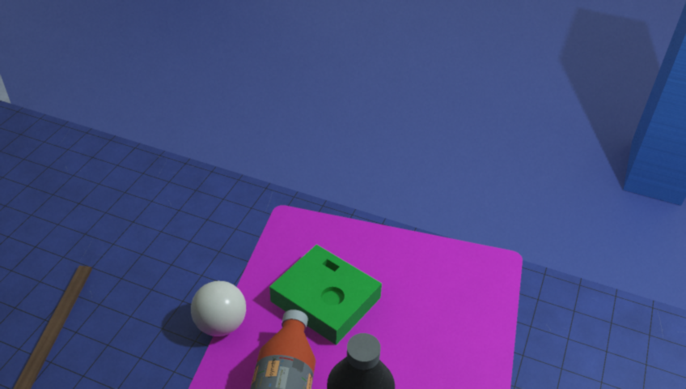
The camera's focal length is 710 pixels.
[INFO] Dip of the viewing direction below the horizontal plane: 43 degrees
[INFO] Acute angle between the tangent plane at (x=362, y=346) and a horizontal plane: 0 degrees
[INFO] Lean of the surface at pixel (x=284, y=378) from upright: 80 degrees
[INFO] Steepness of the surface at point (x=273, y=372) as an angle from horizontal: 12 degrees
